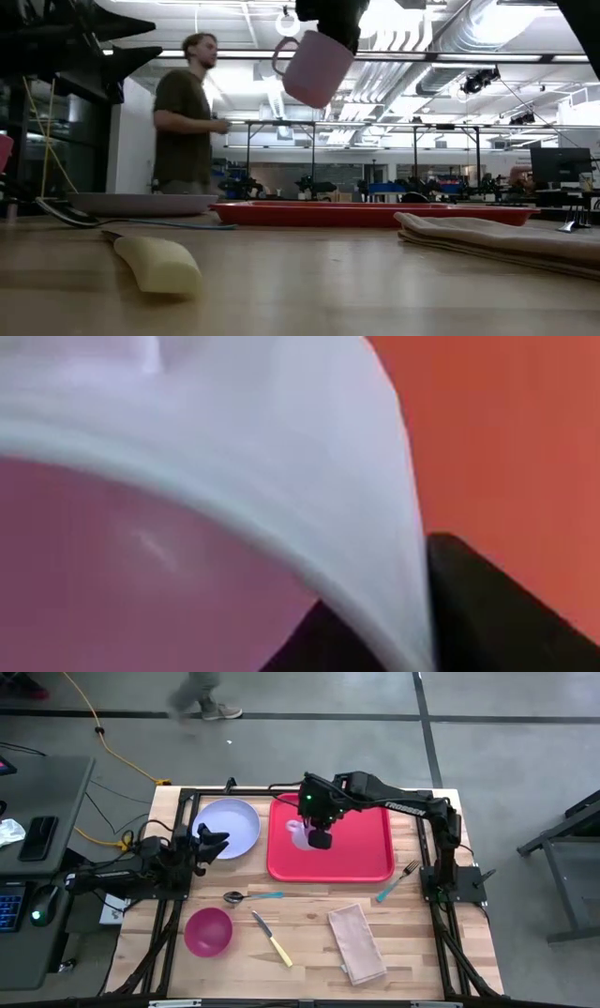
> depth from camera for the tray near [596, 346]
Give it in centimeters.
34.3 cm or so.
> depth from camera for the spot at pixel [3, 595]
Give it in centimeters.
13.5 cm or so.
> depth from camera for the mug near [53, 593]
Give it in centimeters.
14.5 cm or so.
> depth from camera for the spot at pixel [396, 644]
Give it in centimeters.
7.0 cm or so.
> depth from camera for the spot at pixel [46, 620]
Give it in centimeters.
14.3 cm or so.
> depth from camera for the spot at pixel [442, 607]
Give it in centimeters.
8.3 cm or so.
> For this image, determine the depth of the spot at pixel [448, 344]. Give it in centimeters.
33.8 cm, roughly.
